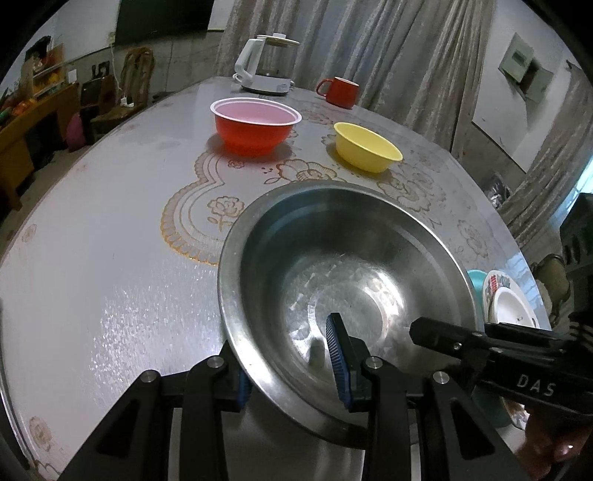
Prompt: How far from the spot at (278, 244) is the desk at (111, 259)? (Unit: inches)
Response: 5.2 inches

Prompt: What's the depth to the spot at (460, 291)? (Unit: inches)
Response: 5.5 inches

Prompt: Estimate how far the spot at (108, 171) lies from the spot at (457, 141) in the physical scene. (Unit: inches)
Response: 81.1 inches

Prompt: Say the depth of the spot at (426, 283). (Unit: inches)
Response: 6.6 inches

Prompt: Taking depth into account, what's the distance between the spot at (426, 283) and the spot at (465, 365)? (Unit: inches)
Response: 3.7 inches

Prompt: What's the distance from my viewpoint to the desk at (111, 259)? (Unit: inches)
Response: 5.3 inches

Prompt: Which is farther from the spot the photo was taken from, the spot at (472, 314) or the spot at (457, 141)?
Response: the spot at (457, 141)

